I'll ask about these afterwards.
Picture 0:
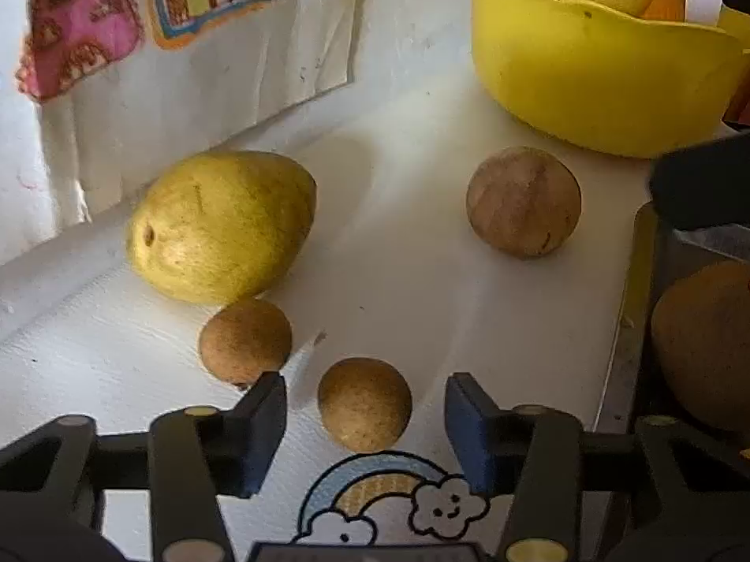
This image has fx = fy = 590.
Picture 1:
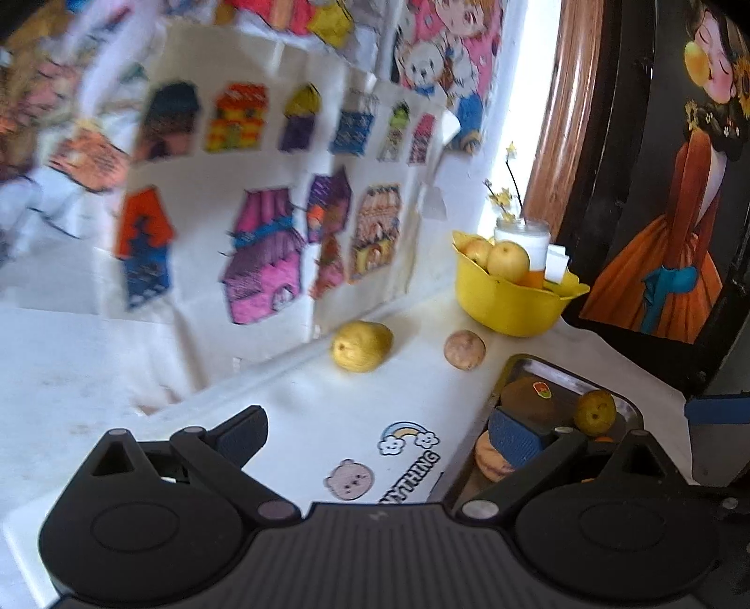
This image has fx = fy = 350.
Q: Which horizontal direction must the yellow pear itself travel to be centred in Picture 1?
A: left
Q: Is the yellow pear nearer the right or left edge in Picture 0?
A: left
